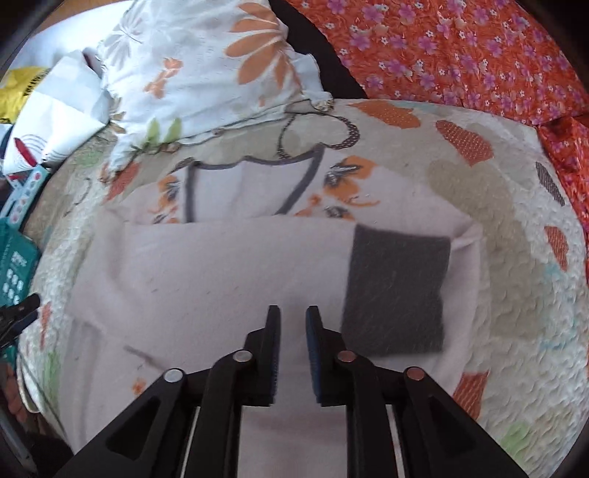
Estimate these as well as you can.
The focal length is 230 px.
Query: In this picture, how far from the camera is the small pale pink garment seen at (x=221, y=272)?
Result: ~0.171 m.
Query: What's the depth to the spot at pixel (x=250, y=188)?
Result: ~0.217 m.
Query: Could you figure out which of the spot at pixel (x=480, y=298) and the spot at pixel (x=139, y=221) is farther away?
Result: The spot at pixel (x=139, y=221).
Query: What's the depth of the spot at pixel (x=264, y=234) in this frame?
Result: ~0.168 m.
